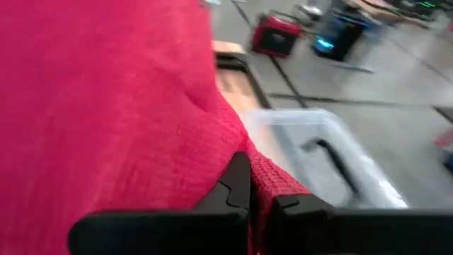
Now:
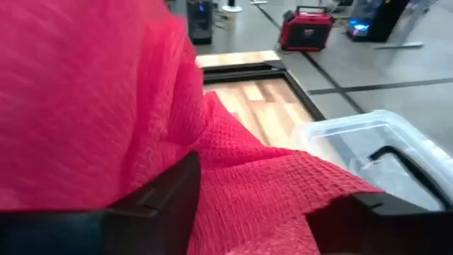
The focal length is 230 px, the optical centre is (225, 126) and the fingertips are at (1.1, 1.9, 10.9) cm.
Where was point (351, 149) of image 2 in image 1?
[290, 138]
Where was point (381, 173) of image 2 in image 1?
[310, 161]
